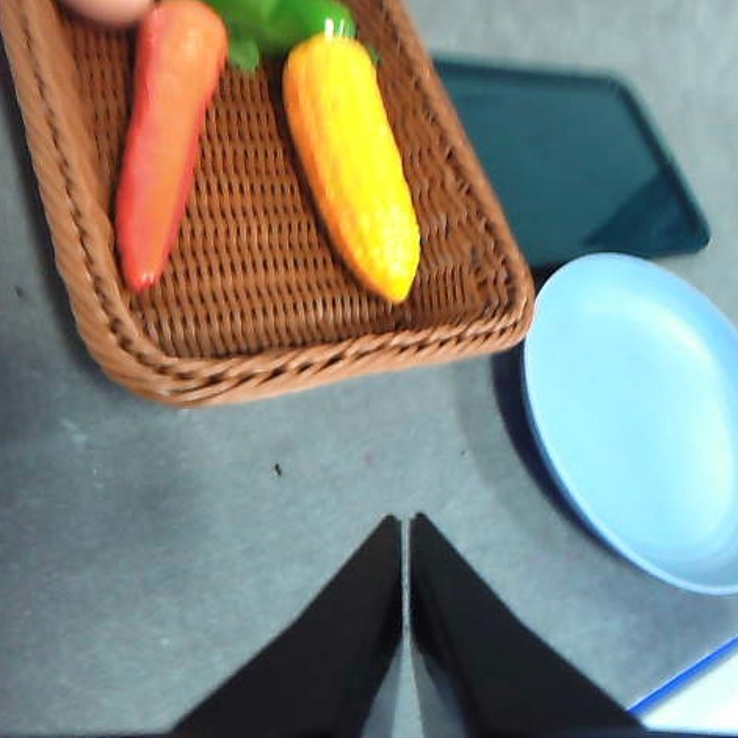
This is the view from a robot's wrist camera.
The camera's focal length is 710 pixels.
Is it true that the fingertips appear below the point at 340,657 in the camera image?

No.

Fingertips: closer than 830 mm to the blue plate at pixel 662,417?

Yes.

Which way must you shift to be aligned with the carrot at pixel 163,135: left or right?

Left.

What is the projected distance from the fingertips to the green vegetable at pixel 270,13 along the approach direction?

29.4 cm.

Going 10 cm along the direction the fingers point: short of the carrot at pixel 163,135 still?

Yes.

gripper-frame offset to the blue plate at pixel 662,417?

15.6 cm right, 11.4 cm down, 29.4 cm forward.

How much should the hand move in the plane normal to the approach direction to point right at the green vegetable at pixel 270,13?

7.0 cm left, 11.0 cm up.

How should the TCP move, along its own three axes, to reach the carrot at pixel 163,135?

10.3 cm left, 5.5 cm up, 20.9 cm forward.

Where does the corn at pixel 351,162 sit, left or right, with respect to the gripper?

Left.

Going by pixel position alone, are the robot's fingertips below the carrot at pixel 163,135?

Yes.

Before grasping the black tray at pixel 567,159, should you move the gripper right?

Yes.

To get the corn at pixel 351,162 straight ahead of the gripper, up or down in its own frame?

Up.

